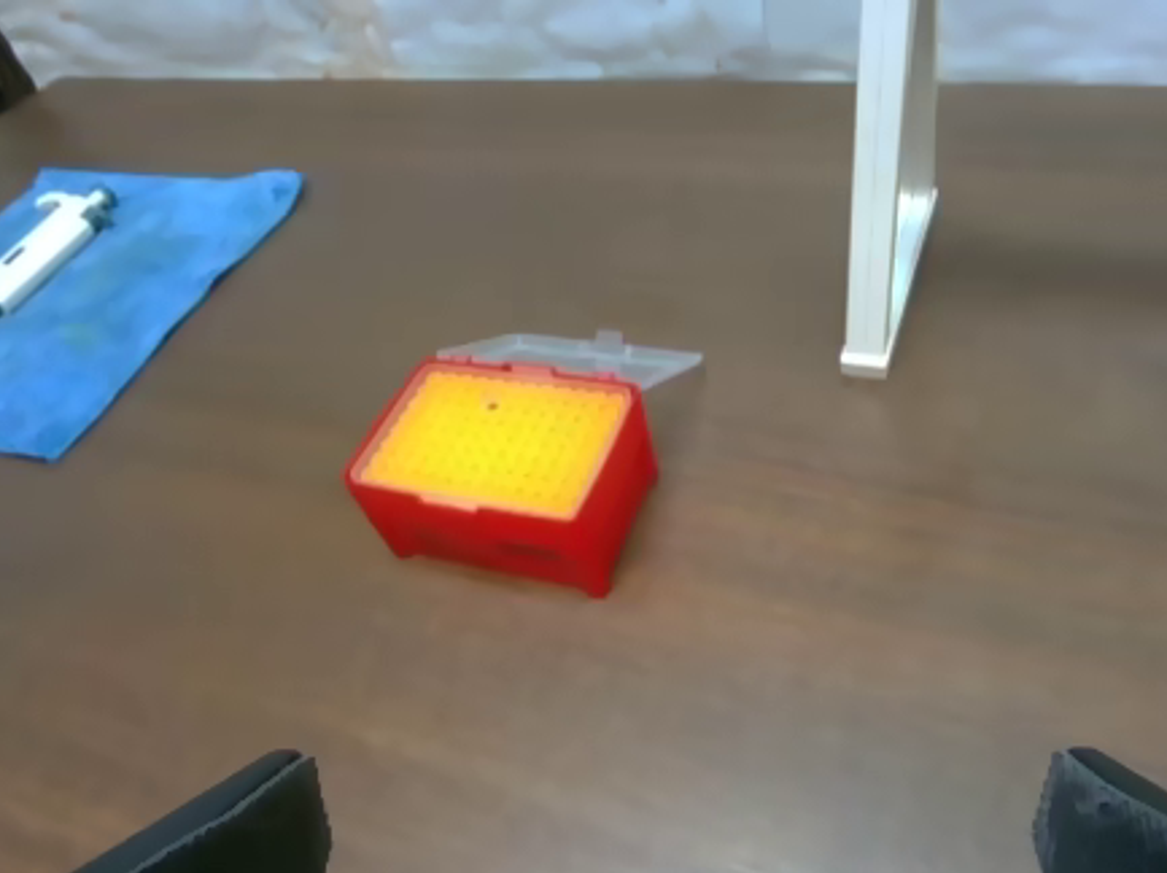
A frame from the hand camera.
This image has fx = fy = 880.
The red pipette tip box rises 59 mm from the tabletop.
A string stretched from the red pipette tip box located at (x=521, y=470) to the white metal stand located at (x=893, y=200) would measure 215 mm.
